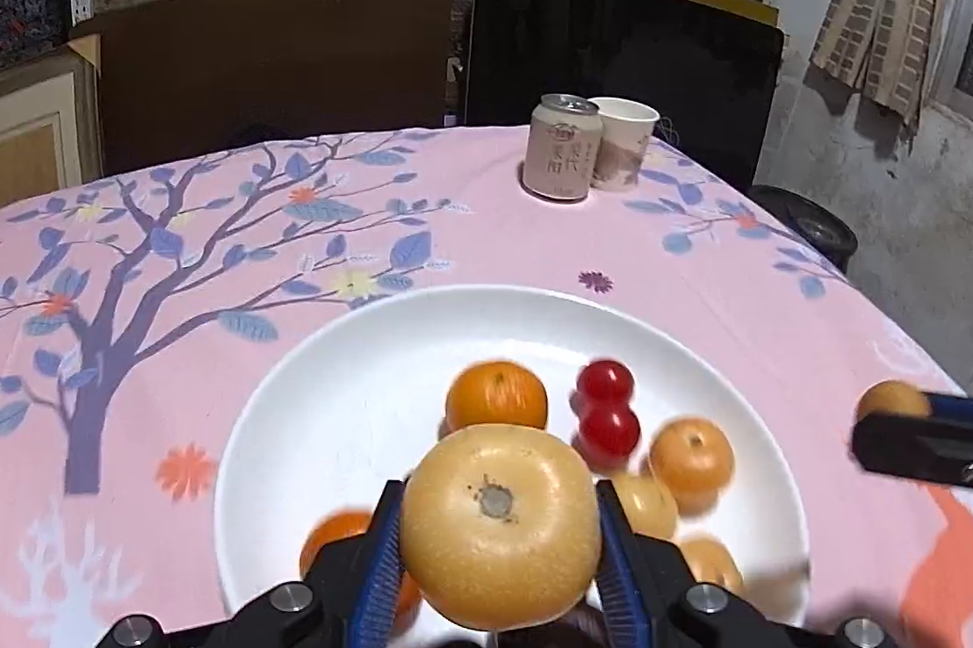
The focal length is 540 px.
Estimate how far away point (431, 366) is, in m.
0.287
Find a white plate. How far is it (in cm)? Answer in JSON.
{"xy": [320, 401], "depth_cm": 24.9}
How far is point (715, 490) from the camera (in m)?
0.234
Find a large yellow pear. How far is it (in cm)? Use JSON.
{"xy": [500, 524], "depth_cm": 9.4}
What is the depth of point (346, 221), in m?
0.412
